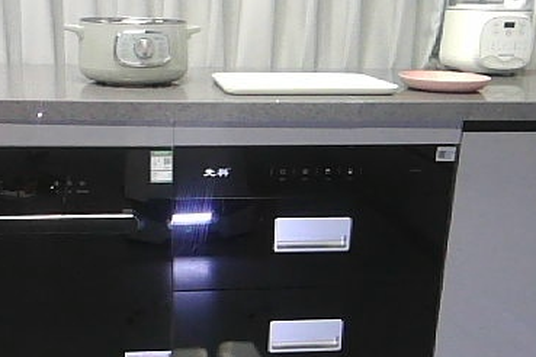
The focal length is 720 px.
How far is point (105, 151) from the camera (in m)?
1.389
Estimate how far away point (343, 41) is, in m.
1.997
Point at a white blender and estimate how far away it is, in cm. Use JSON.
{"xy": [487, 37], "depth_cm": 182.3}
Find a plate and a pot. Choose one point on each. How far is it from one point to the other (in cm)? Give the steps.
Plate: at (429, 80), depth ≈ 153.4 cm
Pot: at (128, 51), depth ≈ 148.2 cm
Gap in the image plane ≈ 63.7 cm
Depth gap = 153.4 - 148.2 = 5.2 cm
Distance = √(gap in the image plane² + depth gap²) = √(63.7² + 5.2²) = 63.9 cm
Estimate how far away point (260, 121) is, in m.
1.400
